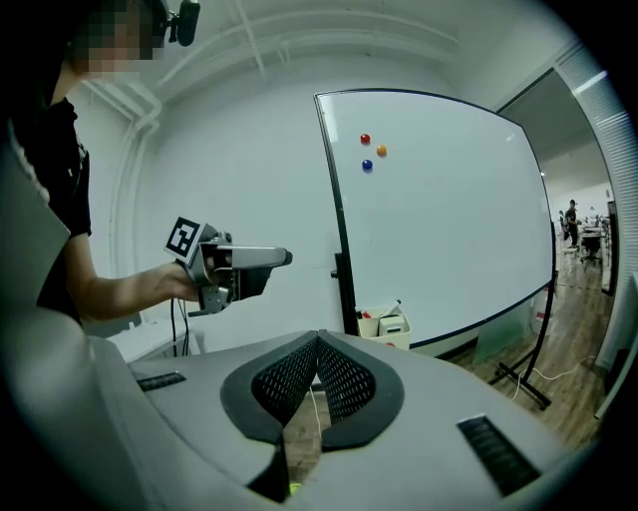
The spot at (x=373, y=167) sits 0.377 meters from the camera.
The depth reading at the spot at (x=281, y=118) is 0.441 meters.
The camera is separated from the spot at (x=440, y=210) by 0.363 meters.
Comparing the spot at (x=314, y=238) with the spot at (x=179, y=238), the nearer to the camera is the spot at (x=179, y=238).
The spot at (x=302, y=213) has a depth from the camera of 0.458 meters.
